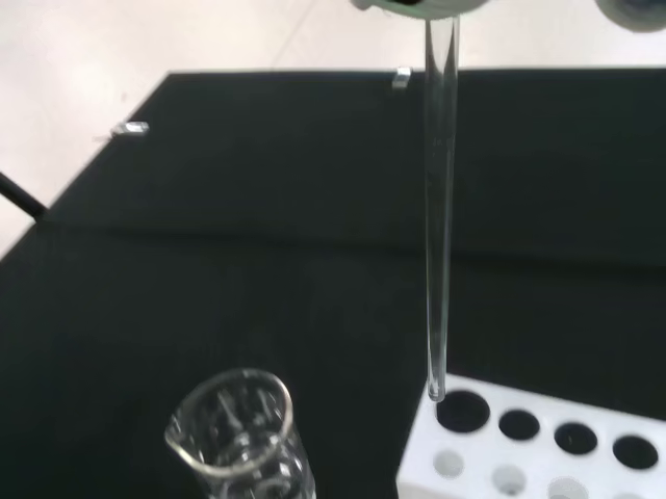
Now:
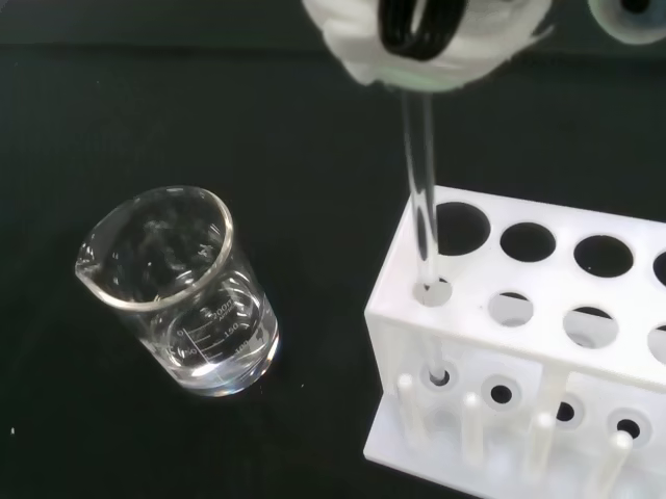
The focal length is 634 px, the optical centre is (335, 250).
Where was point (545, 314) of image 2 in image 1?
[535, 485]
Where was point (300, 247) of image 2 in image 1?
[329, 412]
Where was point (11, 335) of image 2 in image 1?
[82, 486]
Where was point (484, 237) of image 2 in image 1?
[485, 419]
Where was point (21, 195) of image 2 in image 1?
[89, 359]
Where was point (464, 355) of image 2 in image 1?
out of view
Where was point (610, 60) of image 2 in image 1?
[577, 262]
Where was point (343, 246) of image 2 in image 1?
[366, 413]
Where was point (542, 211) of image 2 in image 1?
[528, 399]
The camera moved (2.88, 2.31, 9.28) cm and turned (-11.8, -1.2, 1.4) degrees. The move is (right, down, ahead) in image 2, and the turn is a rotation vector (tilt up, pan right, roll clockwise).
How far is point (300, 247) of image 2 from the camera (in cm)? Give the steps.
In image 1: (329, 412)
Lens distortion: small
Corrected for the turn = (329, 412) rotated by (11.8, 1.2, -1.4) degrees = (345, 278)
Shift in x = 345 − 300 = 45 px
Pixels from centre = 345 − 335 = 10 px
Depth = (focal length × move right − pixels from centre × move ahead) ÷ shift = (634 × 2.88 − 10 × 9.28) ÷ 45 = (1825.92 − 92.8) ÷ 45 = 1733.12 ÷ 45 = 38.5 cm
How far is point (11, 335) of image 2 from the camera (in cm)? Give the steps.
In image 1: (82, 486)
Lens distortion: small
Corrected for the turn = (82, 486) rotated by (11.8, 1.2, -1.4) degrees = (114, 350)
Shift in x = 114 − 11 = 103 px
Pixels from centre = 114 − 335 = -221 px
Depth = (focal length × move right − pixels from centre × move ahead) ÷ shift = (634 × 2.88 − (-221) × 9.28) ÷ 103 = (1825.92 − (-2050.88)) ÷ 103 = 3876.8 ÷ 103 = 37.6 cm
